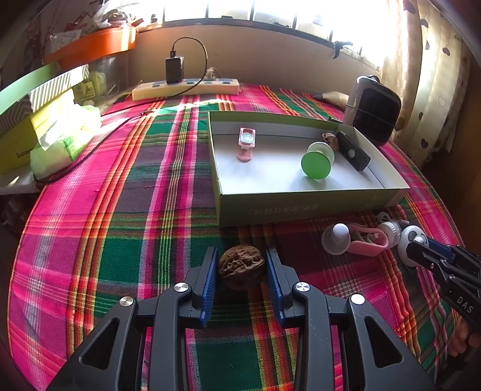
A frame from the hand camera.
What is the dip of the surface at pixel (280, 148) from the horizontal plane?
1 deg.

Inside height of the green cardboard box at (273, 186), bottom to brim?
36 mm.

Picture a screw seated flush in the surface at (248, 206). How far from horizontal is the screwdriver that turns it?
1 deg.

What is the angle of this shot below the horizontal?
47 deg.

